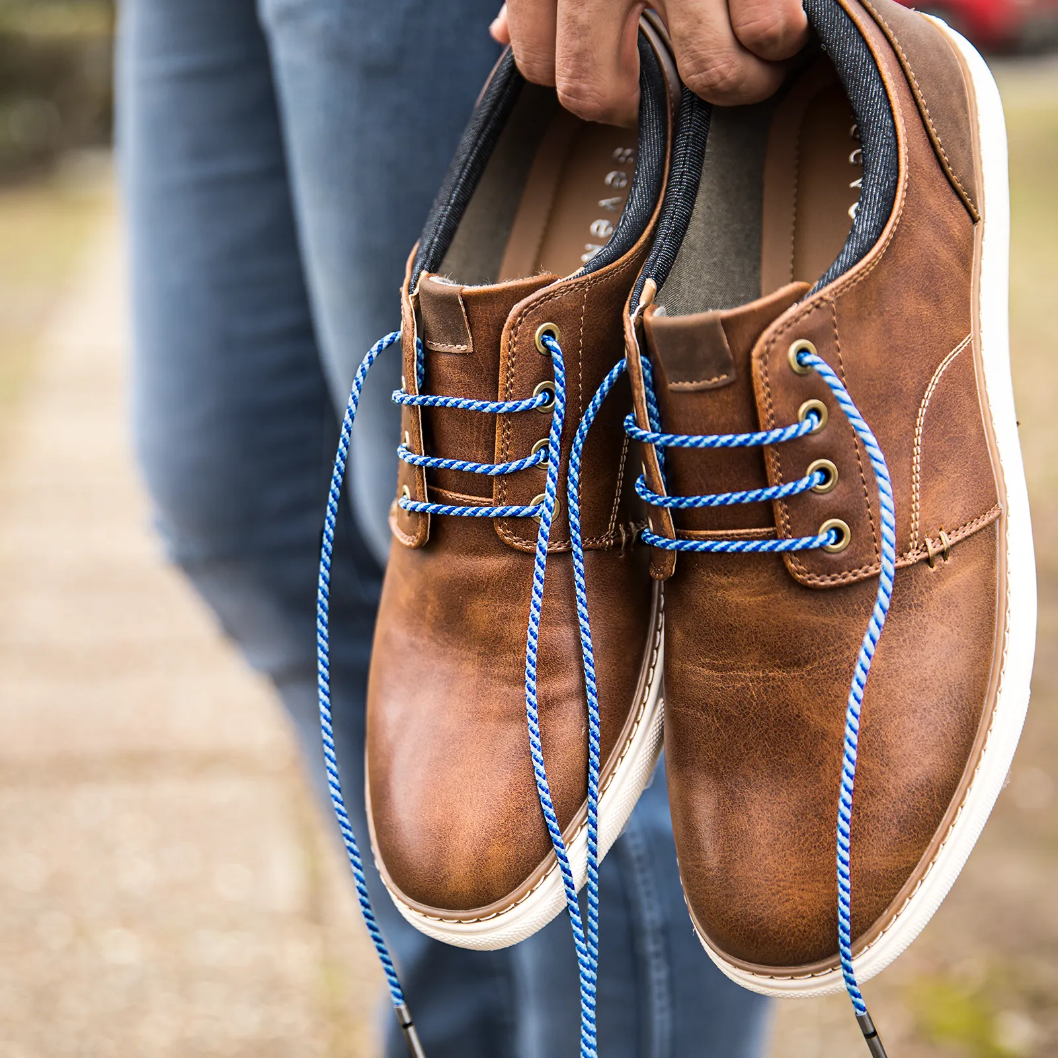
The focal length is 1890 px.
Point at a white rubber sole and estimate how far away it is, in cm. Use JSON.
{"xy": [1014, 567], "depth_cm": 55.7}
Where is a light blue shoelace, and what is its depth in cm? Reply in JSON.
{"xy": [795, 546], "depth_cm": 52.9}
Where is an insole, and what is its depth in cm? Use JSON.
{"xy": [809, 180], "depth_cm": 60.6}
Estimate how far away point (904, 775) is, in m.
0.531
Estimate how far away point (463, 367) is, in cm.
55.1
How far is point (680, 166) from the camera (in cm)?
54.7
